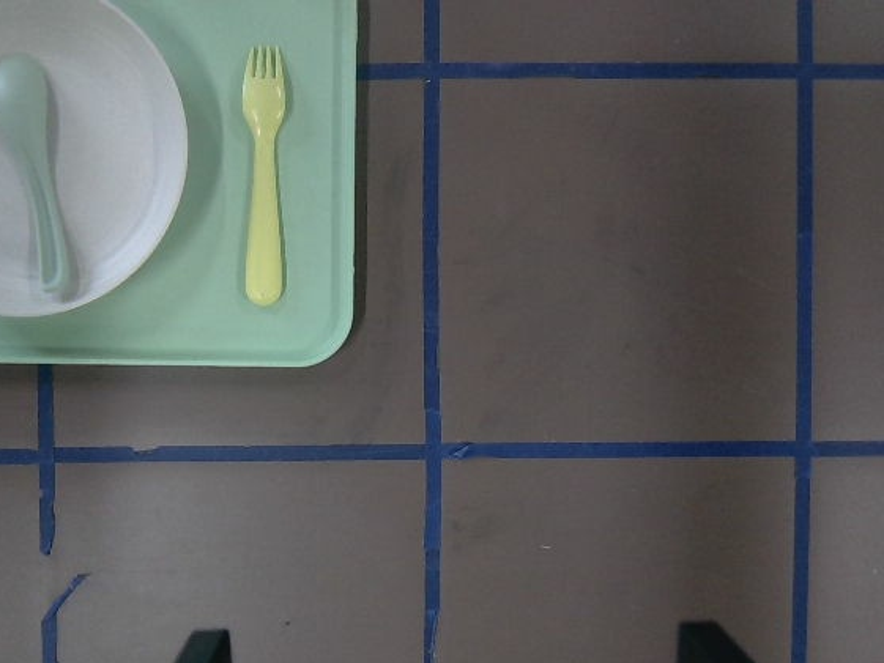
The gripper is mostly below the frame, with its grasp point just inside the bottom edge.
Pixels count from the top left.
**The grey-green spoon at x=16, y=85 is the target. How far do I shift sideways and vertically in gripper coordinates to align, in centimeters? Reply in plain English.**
Shift 24.4cm to the left and 20.6cm up.

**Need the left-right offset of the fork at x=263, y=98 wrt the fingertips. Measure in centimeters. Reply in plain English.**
9.5cm to the left, roughly.

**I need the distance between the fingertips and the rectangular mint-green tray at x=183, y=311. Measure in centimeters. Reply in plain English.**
The rectangular mint-green tray at x=183, y=311 is 34.5cm away.

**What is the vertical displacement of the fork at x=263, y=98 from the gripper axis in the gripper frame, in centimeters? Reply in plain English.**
About 19.9cm up.

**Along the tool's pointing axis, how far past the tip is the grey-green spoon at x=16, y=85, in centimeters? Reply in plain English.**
About 30.1cm along the axis.

